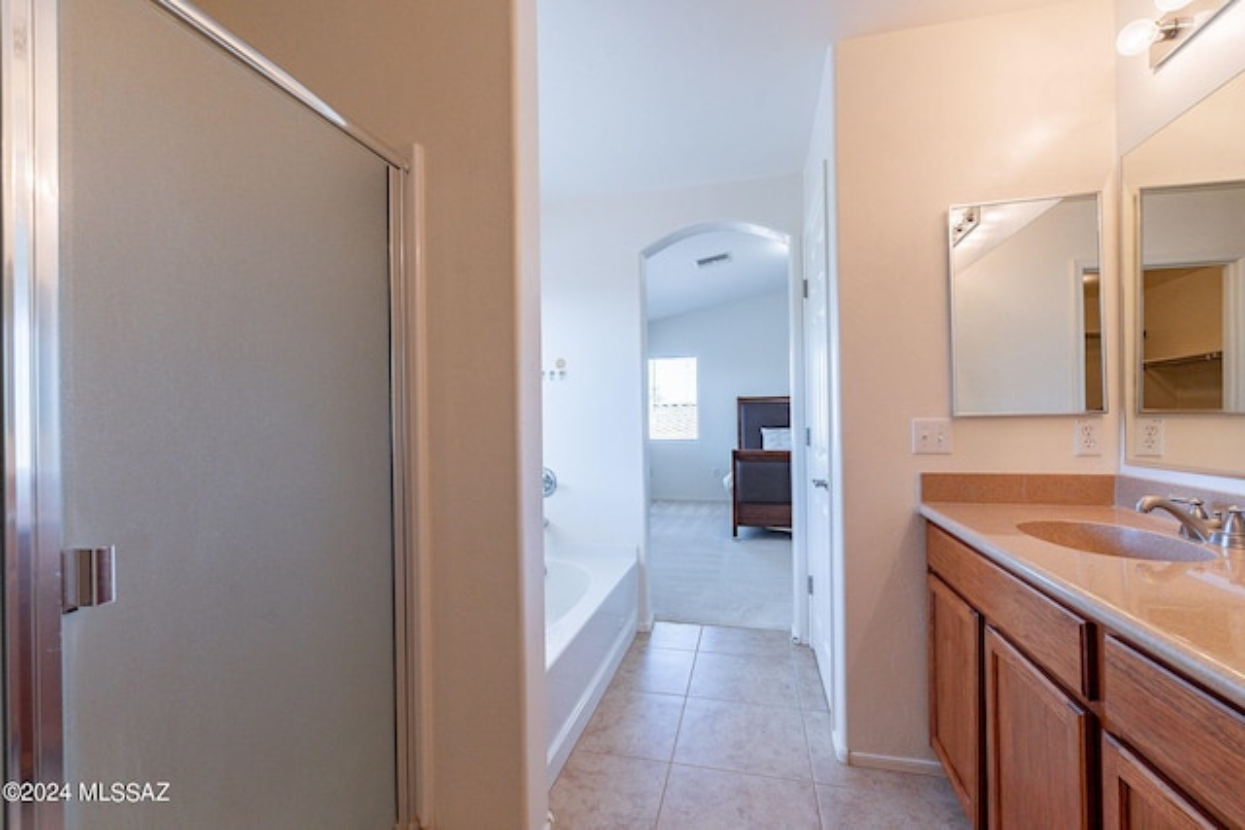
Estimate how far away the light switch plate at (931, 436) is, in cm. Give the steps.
Edges: (911, 436), (951, 436)
True span ≈ 13.2 cm
Apparent span = 951 − 911 = 40 px
Focal length ≈ 490 px
Depth = focal length × true span / apparent span = 490 × 13.2 / 40 = 161.7 cm
